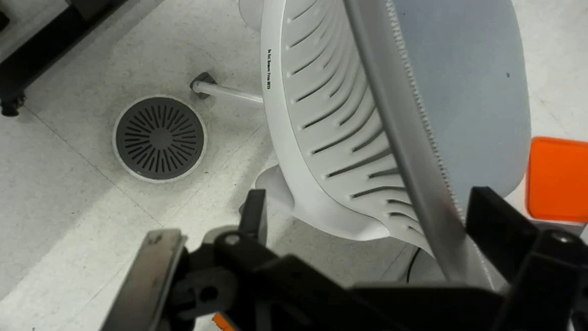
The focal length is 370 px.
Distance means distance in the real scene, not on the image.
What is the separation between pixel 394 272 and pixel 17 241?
105.3 cm

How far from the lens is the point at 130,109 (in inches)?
39.89

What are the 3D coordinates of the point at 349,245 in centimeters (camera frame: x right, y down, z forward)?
(17.4, 24.8, 115.4)

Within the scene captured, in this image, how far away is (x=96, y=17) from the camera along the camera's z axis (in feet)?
3.085

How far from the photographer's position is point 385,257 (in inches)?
46.56

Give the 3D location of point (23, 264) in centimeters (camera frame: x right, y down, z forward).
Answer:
(-67.4, 24.8, 94.6)

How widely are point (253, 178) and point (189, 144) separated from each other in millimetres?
205

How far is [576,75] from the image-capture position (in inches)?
56.03

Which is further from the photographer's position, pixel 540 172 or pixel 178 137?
pixel 540 172

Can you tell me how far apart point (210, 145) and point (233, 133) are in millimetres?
73

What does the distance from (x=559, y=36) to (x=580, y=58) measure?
0.126m

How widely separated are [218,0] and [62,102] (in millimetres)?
507

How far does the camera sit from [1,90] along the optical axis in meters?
0.886

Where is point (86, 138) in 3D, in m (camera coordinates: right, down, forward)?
(-0.545, -0.071, 0.991)

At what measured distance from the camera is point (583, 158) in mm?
1402

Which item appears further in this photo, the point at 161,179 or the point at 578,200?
the point at 578,200

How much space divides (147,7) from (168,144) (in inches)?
15.16

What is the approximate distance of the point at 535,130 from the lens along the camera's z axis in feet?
4.485

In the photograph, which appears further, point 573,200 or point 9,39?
point 573,200

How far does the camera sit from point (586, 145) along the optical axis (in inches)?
55.51

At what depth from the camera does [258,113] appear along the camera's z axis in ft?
3.621
